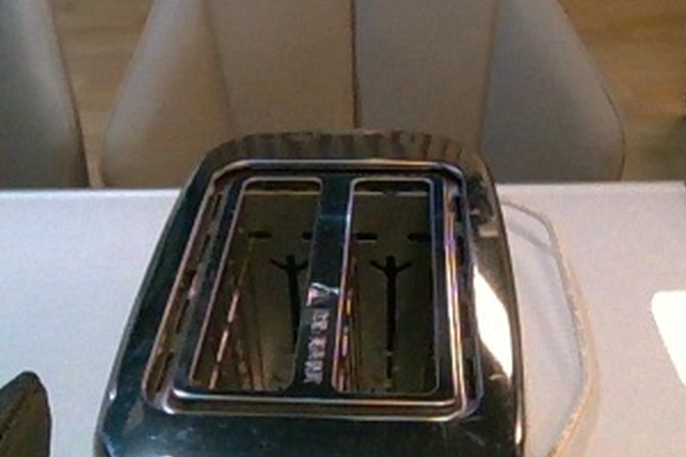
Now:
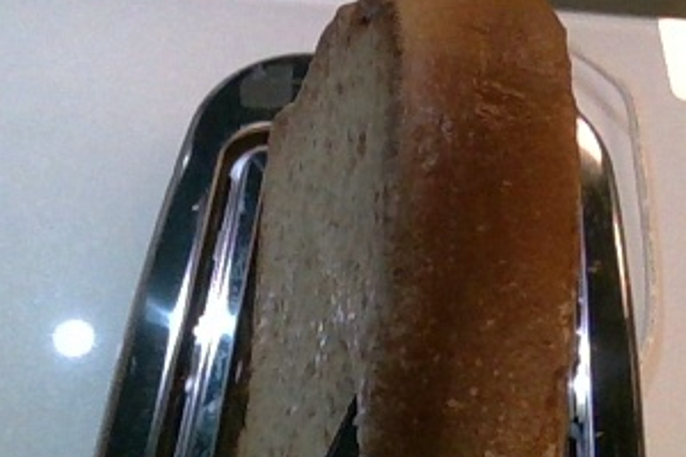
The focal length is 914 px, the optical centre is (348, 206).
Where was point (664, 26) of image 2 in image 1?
[584, 186]
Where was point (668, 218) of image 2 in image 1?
[594, 310]
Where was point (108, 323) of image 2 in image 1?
hidden
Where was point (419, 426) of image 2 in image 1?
on the gripper
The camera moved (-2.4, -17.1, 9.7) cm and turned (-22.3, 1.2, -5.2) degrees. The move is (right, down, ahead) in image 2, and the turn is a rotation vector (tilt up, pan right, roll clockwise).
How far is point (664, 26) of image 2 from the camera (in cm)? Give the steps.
Match in image 1: (584, 186)
Lens distortion: small
Without the rotation = (584, 186) rotated by (22.3, -1.2, 5.2) degrees = (601, -167)
Shift in y = -167 - 26 = -193 px
Pixels from centre = -167 - 206 = -373 px
Depth = (focal length * move down - pixels from centre * move ahead) / shift = (914 * (-17.1) - (-373) * 9.7) / (-193) = (-15629.4 - (-3618.1)) / (-193) = -12011.3 / (-193) = 62.2 cm
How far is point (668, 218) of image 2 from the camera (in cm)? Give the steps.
Match in image 1: (594, 310)
Lens distortion: small
Without the rotation = (594, 310) rotated by (22.3, -1.2, 5.2) degrees = (586, -30)
Shift in y = -30 - 218 = -248 px
Pixels from centre = -30 - 206 = -236 px
Depth = (focal length * move down - pixels from centre * move ahead) / shift = (914 * (-17.1) - (-236) * 9.7) / (-248) = (-15629.4 - (-2289.2)) / (-248) = -13340.2 / (-248) = 53.8 cm
